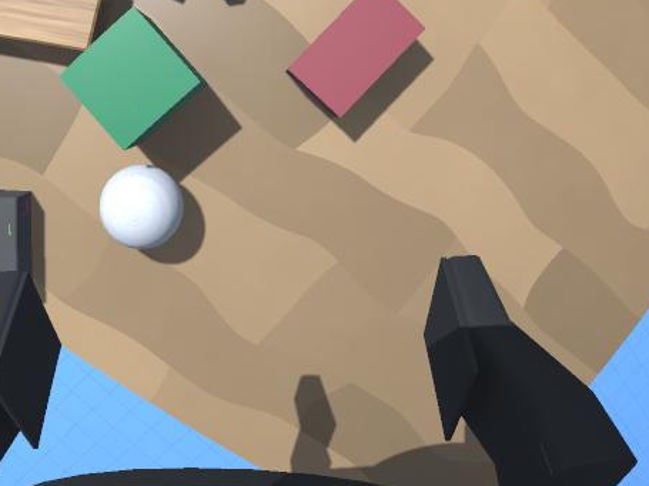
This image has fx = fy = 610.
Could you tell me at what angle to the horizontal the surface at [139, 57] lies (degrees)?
0°
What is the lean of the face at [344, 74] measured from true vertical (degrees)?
90°
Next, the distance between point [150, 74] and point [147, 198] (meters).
0.054 m
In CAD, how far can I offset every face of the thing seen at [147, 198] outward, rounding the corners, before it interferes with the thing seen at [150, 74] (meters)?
0.009 m
